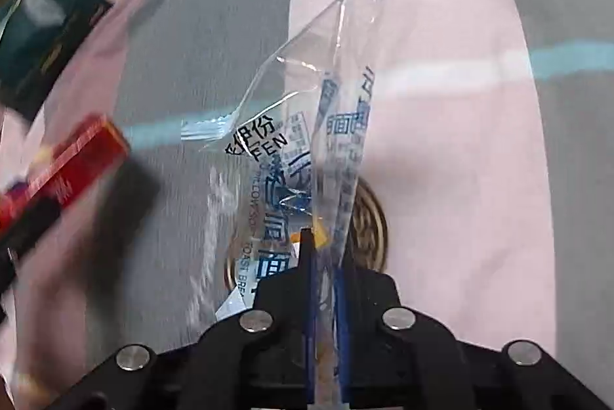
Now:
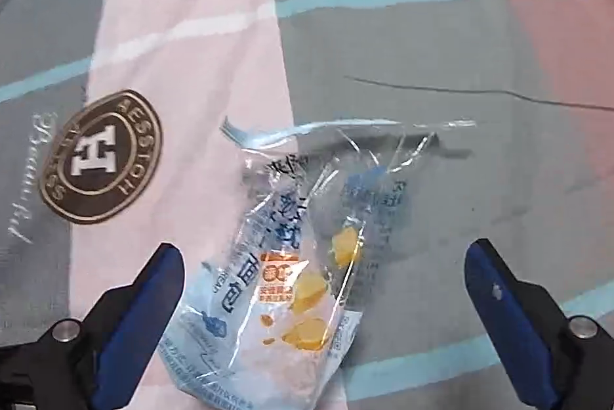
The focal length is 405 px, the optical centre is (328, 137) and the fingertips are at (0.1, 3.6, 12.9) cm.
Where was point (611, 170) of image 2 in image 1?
out of view
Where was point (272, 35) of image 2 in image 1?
[531, 110]
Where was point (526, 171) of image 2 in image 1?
out of view
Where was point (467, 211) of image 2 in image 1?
out of view
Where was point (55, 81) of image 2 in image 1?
[237, 125]
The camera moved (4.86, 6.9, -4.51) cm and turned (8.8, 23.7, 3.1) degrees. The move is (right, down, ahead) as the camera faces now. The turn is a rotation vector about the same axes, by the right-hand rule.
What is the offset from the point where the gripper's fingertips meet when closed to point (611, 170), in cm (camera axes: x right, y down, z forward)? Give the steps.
In image 1: out of view, so can't triangulate
Depth ≈ 18.3 cm
Right of the camera ≈ 15.6 cm
Down from the camera ≈ 1.8 cm
From the fingertips = (right, down, depth) - fingertips = (15.6, 1.8, 18.3) - (0.1, 3.6, 12.9) = (15.5, -1.8, 5.4) cm
Between the fingers? no
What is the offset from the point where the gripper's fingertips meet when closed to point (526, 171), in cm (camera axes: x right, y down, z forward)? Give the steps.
In image 1: out of view, so can't triangulate
Depth ≈ 18.6 cm
Right of the camera ≈ 10.0 cm
Down from the camera ≈ 1.7 cm
From the fingertips = (right, down, depth) - fingertips = (10.0, 1.7, 18.6) - (0.1, 3.6, 12.9) = (9.9, -1.9, 5.7) cm
Between the fingers? no
